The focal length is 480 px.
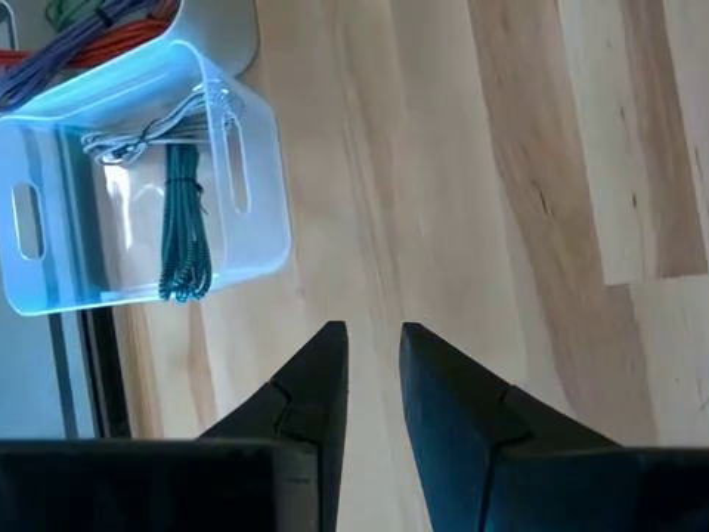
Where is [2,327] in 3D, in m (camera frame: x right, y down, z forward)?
(-1.395, 0.243, 1.814)

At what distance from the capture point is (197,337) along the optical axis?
360 mm

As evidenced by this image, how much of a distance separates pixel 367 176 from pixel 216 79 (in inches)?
4.12

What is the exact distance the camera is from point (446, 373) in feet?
0.26

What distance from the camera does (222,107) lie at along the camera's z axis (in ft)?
0.86

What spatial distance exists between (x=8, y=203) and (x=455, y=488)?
0.38 metres

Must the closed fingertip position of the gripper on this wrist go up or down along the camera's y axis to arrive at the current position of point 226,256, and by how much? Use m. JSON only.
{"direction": "up", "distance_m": 0.025}

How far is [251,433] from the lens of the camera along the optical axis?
0.06 meters

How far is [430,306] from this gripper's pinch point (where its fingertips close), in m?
0.18

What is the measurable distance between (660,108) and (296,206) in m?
0.21

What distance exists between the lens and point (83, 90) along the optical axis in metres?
0.30

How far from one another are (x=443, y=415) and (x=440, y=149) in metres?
0.23

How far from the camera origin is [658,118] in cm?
24.1

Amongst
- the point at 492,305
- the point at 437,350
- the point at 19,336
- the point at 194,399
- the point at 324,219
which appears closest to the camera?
the point at 437,350

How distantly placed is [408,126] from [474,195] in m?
0.06

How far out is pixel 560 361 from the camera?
10.32 inches

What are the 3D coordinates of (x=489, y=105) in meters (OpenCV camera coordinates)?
(0.075, -0.090, 0.272)

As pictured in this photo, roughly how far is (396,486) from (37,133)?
355 millimetres

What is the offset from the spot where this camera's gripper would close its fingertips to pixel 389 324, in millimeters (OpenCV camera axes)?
(16, 16, 190)

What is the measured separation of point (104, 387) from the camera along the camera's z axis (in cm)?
37.9

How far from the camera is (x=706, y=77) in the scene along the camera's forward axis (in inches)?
9.17

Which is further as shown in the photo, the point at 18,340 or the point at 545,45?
the point at 18,340

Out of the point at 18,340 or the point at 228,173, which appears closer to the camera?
the point at 228,173

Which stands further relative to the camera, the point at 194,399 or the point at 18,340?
the point at 18,340

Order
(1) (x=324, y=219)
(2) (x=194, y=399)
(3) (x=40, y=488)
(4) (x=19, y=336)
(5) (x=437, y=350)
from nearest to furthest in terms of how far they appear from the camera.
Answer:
(3) (x=40, y=488) < (5) (x=437, y=350) < (1) (x=324, y=219) < (2) (x=194, y=399) < (4) (x=19, y=336)

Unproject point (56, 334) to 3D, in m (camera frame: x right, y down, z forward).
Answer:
(-1.085, 0.251, 1.682)

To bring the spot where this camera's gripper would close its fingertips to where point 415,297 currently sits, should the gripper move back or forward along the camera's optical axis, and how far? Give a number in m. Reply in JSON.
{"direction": "forward", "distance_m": 0.183}
